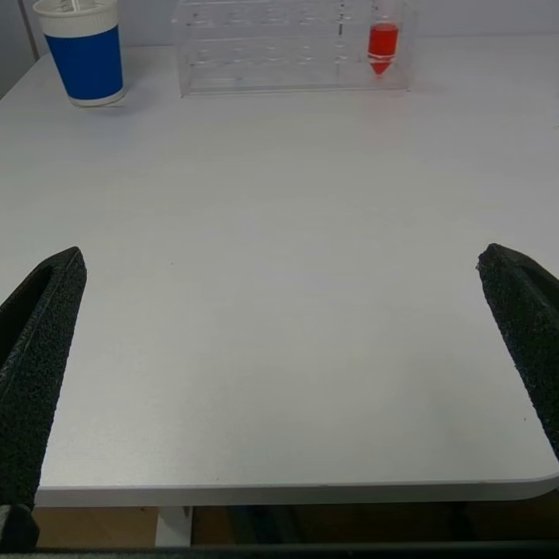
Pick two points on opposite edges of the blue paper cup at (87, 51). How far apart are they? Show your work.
Real size ≈ 6.6 cm
Endpoints: (52, 54), (120, 49)
Apparent size = sqrt((120 - 52)^2 + (54 - 49)^2) = 68 px
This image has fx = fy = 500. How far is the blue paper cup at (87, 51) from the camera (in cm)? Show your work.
Depth = focal length * real size / apparent size = 500 * 6.6 / 68 = 48.5 cm
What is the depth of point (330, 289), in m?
0.300
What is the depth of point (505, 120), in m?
0.455
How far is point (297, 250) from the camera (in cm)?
32.9
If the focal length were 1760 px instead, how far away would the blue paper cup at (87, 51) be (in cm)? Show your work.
Depth = focal length * real size / apparent size = 1760 * 6.6 / 68 = 170.8 cm
